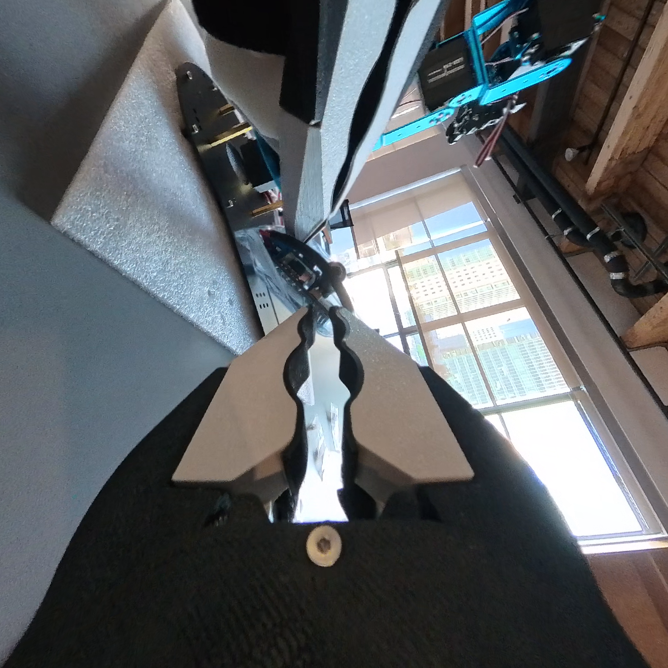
please estimate depth for point (660, 237)
Give it in meters. Tell me briefly.
Its depth is about 2.65 metres.
nearer the camera? point (167, 509) or point (451, 148)
Tell me briefly.
It's point (167, 509).
Which sits further from the lens, point (341, 69) or point (498, 31)? Tell me briefly.
I think point (498, 31).
